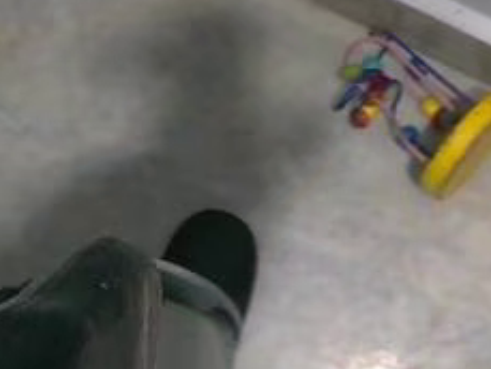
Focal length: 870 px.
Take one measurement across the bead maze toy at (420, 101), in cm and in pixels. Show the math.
Actual size ~ 12.7 cm
Edges: (355, 43), (485, 158)
Size in the image = sqrt((485 - 355)**2 + (158 - 43)**2) = 174 px
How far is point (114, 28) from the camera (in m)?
0.635
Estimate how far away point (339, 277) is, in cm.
62.5
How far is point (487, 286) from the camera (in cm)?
63.1
